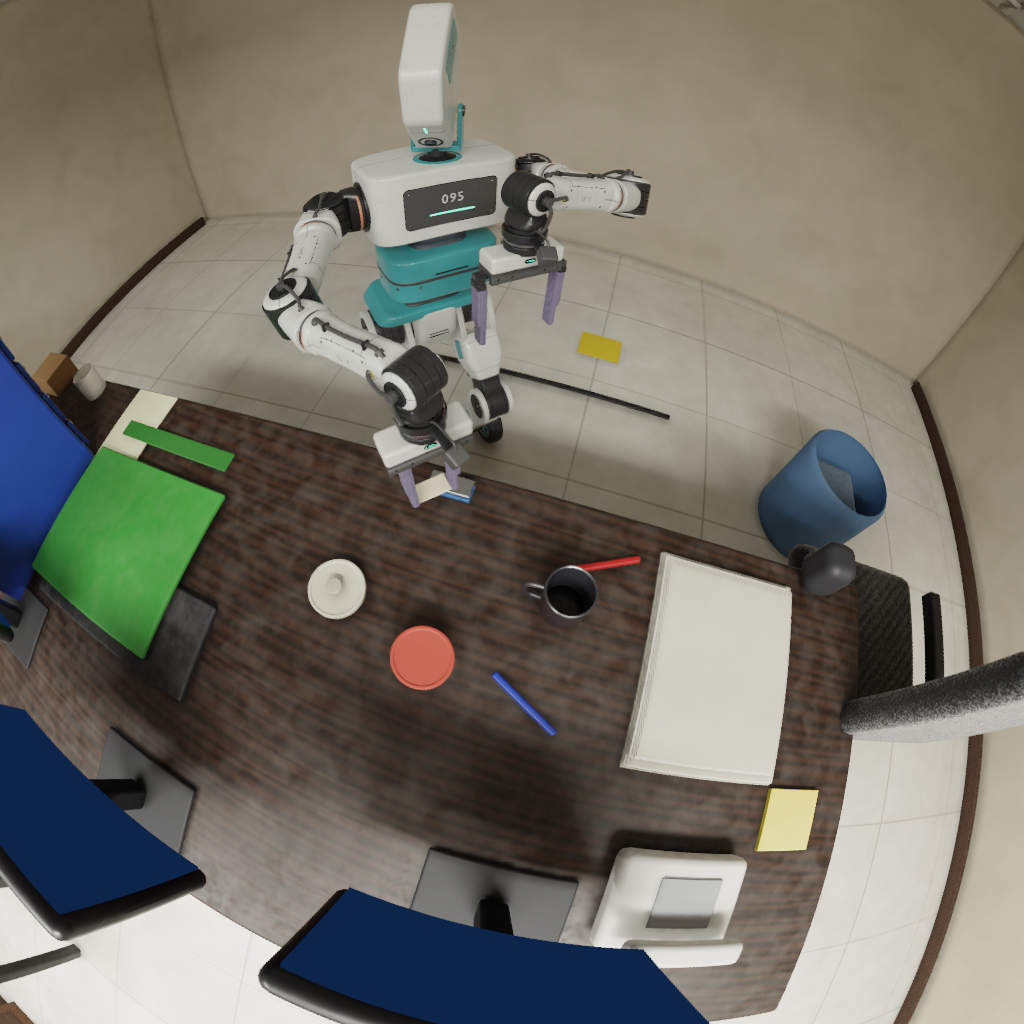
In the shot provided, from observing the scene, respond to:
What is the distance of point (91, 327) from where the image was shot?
85.37 inches

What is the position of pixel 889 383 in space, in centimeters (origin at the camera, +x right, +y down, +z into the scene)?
(286.8, -97.6, 242.8)

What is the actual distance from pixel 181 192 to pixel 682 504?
15.409 ft

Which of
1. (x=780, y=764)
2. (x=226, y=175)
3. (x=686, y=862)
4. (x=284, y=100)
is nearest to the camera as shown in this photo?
(x=686, y=862)

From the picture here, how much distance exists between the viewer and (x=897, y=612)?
39.35 inches

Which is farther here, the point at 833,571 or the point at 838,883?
the point at 838,883

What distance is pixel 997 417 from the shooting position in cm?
156.9

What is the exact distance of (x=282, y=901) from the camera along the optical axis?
1.626 feet

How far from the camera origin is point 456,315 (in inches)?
47.70

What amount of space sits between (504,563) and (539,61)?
2771 millimetres

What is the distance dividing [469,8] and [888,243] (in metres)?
2.926

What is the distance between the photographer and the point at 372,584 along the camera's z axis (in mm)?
790

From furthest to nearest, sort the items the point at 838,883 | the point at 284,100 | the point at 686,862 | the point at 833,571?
the point at 284,100
the point at 838,883
the point at 833,571
the point at 686,862

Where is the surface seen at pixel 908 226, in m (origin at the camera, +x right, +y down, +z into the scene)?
(2.514, -1.810, 1.590)

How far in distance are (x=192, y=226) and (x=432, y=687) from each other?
455.5cm

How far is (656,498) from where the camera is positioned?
5.859ft

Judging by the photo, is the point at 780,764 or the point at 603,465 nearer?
the point at 780,764

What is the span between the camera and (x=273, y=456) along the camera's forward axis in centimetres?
90.2

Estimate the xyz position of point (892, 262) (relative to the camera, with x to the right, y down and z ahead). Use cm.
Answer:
(253.4, -166.1, 185.6)

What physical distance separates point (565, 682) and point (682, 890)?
43.8 cm

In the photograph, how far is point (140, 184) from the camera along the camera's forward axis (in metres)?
2.008

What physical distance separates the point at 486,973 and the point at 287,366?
2.401 m

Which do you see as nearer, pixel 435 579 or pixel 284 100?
pixel 435 579
